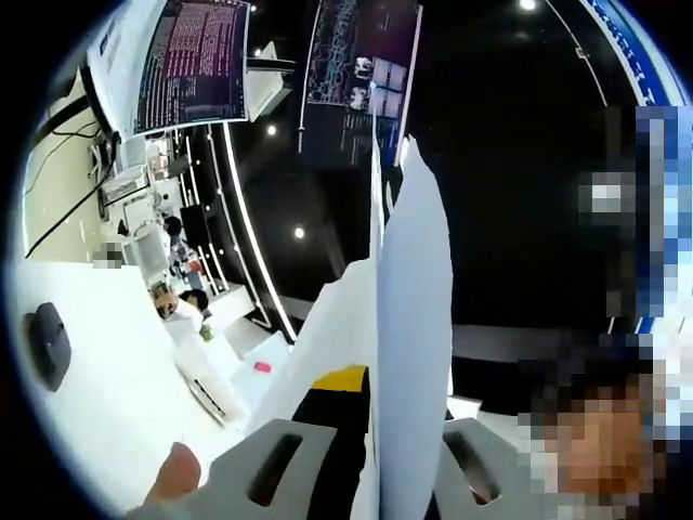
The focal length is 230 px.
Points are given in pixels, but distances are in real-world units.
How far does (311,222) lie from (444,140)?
6.891ft

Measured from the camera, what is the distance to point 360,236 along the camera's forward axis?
9.049ft

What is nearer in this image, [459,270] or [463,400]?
[459,270]

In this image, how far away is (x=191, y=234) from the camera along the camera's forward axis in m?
2.441

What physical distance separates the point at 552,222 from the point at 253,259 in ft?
16.580

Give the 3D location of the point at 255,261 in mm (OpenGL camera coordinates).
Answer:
(-2390, -9, -4501)

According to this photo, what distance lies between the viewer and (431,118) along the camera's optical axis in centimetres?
168.5

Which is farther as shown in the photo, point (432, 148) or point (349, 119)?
point (432, 148)

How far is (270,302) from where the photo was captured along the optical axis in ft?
15.653

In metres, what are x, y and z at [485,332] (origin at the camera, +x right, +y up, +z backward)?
(1.298, -0.769, -2.155)

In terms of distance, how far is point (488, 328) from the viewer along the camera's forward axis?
212.4 cm

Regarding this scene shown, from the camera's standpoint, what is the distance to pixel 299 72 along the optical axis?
35.4 cm

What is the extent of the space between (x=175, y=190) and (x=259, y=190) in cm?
551.7

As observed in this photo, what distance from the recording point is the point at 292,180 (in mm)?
3013

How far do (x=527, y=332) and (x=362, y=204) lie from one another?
91.44 inches

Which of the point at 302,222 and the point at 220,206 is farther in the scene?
the point at 220,206

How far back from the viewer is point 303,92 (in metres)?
0.388
